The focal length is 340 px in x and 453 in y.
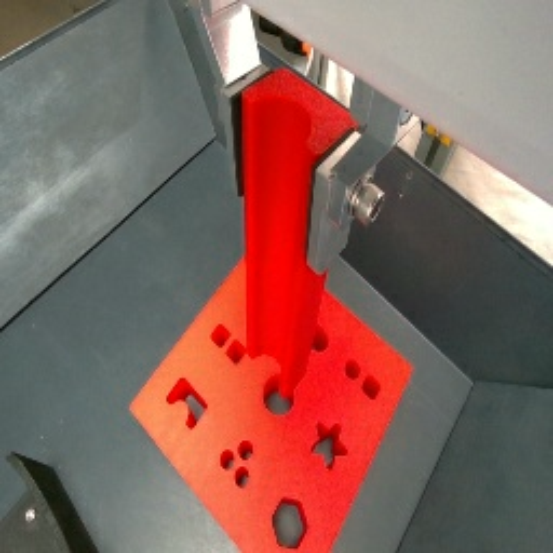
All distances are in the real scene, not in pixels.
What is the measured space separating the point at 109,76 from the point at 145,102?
0.057 meters

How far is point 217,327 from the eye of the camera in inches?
16.06

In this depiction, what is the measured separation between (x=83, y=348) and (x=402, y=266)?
0.431 m

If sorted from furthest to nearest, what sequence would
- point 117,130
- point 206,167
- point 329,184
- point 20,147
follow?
point 206,167, point 117,130, point 20,147, point 329,184

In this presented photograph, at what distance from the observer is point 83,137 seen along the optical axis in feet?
1.612

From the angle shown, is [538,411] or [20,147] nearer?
[538,411]

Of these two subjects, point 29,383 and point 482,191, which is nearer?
point 482,191

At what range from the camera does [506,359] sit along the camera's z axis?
390 millimetres

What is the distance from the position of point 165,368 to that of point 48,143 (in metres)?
0.303

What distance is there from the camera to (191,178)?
0.565 meters

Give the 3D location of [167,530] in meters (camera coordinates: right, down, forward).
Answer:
(-0.112, 0.208, 0.365)

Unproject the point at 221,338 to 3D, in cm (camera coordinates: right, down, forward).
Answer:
(-6.1, 5.8, 42.5)

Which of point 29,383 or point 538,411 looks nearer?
point 538,411

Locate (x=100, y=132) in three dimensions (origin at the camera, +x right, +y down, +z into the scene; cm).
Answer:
(-25.5, -16.2, 50.3)

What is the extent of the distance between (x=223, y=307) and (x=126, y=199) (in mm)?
231

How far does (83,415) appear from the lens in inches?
16.17

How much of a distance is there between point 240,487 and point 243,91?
12.78 inches

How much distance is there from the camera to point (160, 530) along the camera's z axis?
1.198ft

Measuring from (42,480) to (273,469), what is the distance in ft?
0.783

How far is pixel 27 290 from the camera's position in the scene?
1.510 ft

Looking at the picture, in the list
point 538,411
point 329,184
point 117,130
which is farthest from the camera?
point 117,130

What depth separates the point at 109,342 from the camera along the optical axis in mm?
448

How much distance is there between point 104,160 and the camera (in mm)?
506
